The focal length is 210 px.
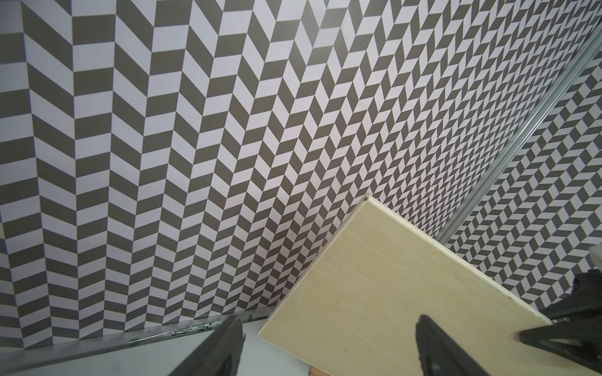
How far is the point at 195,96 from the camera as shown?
9.01 inches

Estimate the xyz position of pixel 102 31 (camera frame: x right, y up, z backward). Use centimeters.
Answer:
(-17.1, 12.6, -17.5)

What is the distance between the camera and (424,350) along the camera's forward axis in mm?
79

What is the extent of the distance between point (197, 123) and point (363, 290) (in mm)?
259

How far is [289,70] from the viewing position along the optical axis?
259 mm

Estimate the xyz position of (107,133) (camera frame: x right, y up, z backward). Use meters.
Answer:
(-0.203, 0.056, -0.213)

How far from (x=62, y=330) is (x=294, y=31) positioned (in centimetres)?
49.7

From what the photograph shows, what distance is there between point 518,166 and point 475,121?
0.29 meters

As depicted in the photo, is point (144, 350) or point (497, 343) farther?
point (144, 350)

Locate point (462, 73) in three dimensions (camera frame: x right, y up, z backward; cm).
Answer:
(29.0, 21.2, -39.6)

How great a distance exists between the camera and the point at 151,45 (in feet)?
0.63

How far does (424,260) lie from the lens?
19.9 centimetres

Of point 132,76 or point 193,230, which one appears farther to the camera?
point 193,230

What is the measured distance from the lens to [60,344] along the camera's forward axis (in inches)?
12.24

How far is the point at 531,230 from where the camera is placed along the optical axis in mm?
600

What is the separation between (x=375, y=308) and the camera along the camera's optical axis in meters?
0.24

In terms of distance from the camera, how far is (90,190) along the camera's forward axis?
23.2 cm

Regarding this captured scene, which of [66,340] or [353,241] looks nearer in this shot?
[353,241]

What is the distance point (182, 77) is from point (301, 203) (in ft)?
0.81

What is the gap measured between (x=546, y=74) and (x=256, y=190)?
0.76 metres

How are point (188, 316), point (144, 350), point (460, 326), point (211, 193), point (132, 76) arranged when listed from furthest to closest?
point (188, 316), point (144, 350), point (211, 193), point (460, 326), point (132, 76)

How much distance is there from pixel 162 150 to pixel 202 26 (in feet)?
0.43

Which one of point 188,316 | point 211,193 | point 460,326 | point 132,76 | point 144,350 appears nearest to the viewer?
point 132,76
